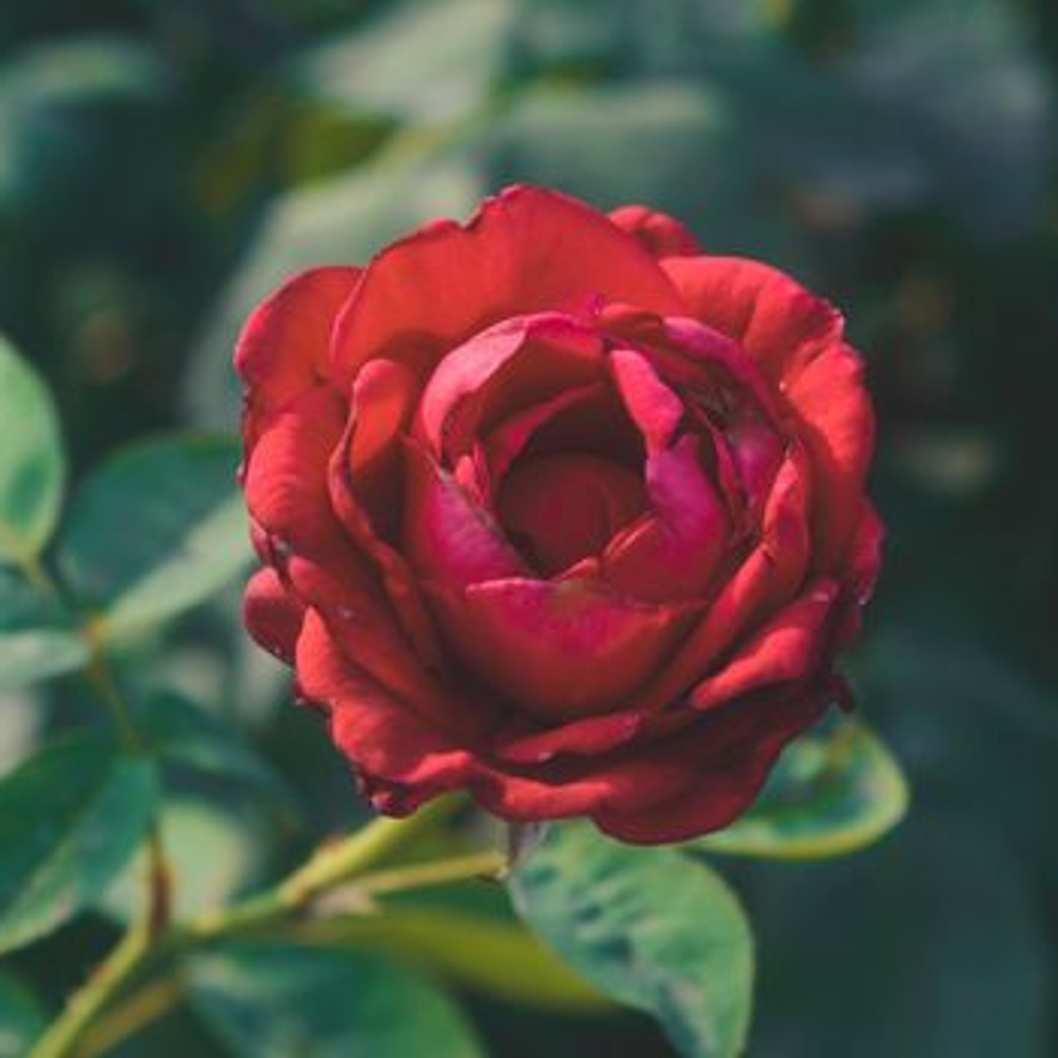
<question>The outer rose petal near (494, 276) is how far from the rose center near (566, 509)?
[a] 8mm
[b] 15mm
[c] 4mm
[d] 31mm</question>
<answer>d</answer>
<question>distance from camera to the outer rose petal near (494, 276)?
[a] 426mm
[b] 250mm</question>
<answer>a</answer>
